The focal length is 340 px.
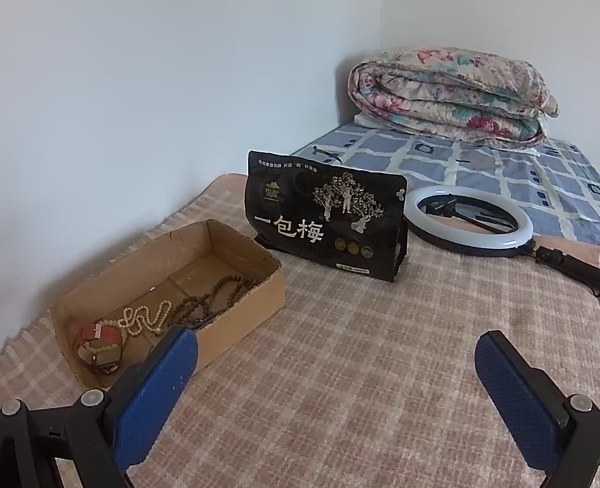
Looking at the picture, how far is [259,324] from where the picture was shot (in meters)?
0.383

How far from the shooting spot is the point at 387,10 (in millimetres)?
1265

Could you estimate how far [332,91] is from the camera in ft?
3.609

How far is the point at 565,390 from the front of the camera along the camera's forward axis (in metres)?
0.252

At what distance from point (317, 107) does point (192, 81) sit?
21.89 inches

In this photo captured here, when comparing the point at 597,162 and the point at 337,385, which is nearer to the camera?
the point at 337,385

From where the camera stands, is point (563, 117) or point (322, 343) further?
point (563, 117)

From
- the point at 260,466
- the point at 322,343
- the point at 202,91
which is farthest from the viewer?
the point at 202,91

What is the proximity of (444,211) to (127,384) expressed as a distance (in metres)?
0.613

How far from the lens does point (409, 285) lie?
42.8 centimetres

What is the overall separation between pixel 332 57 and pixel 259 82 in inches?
17.02

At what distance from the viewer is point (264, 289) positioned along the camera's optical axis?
1.172 feet

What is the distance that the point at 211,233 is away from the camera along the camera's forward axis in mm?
476

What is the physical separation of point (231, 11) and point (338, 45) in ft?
1.916

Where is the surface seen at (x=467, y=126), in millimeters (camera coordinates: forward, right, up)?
(1004, 570, 405)

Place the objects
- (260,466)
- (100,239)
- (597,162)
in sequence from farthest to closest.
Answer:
(597,162), (100,239), (260,466)

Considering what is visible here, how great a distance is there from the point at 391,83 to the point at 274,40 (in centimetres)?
47.9

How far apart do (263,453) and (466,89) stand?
3.710 feet

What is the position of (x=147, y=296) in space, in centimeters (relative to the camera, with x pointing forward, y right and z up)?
(42.3, -21.0, -7.3)

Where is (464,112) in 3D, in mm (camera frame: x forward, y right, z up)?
(979, 551, 445)

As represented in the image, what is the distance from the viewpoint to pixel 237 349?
35.7 cm

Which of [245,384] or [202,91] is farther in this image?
[202,91]

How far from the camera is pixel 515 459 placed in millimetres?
210
